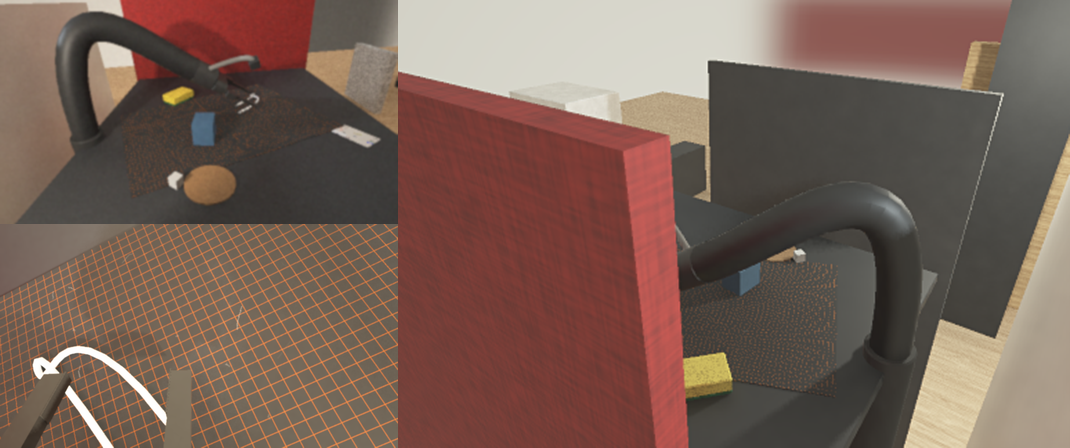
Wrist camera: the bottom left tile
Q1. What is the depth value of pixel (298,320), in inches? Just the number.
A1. 5.9

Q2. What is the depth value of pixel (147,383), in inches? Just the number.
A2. 6.3

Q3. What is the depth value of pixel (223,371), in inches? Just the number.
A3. 6.0

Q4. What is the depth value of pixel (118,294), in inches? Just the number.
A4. 7.3

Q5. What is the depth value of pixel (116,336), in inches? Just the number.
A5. 6.9

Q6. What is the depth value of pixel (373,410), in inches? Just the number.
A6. 5.1

